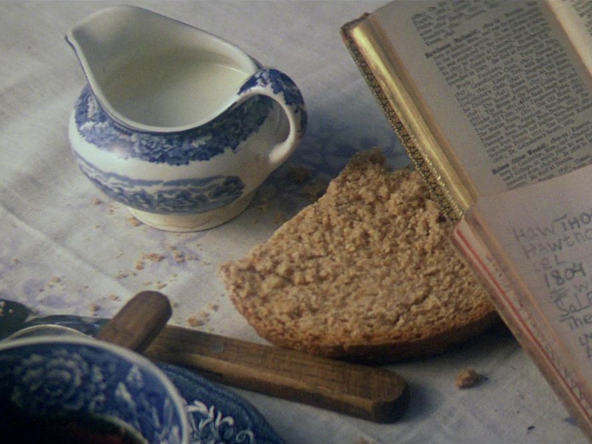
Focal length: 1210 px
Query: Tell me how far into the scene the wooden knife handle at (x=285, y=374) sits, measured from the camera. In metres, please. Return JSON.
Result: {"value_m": 0.506}
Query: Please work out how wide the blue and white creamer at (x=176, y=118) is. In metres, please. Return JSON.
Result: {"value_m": 0.110}
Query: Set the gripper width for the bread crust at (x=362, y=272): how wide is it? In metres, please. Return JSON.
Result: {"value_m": 0.110}
